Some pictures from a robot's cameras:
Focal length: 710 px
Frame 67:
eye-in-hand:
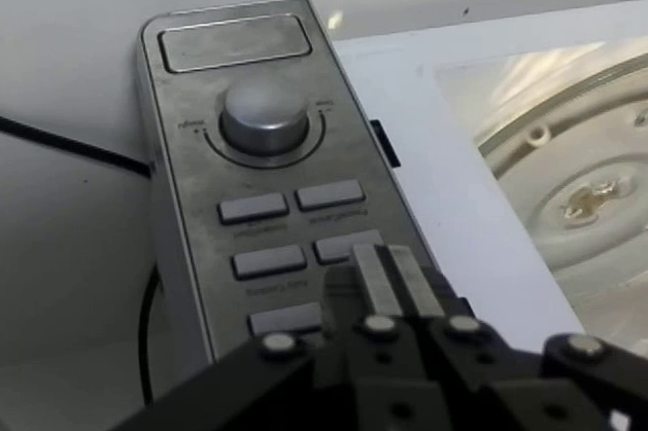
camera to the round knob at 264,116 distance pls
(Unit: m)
0.250 metres
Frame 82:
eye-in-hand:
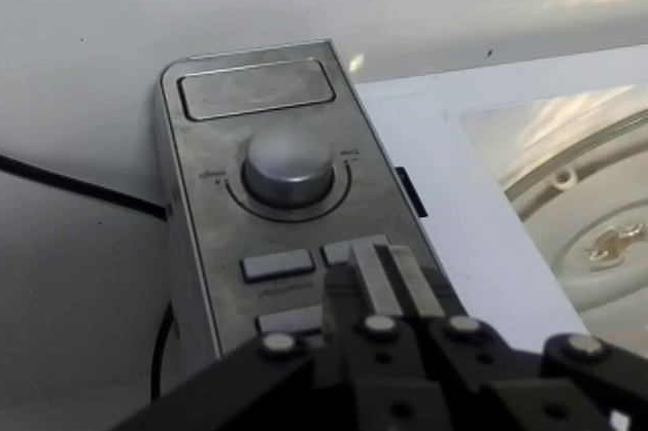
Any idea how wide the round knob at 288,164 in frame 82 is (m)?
0.031 metres
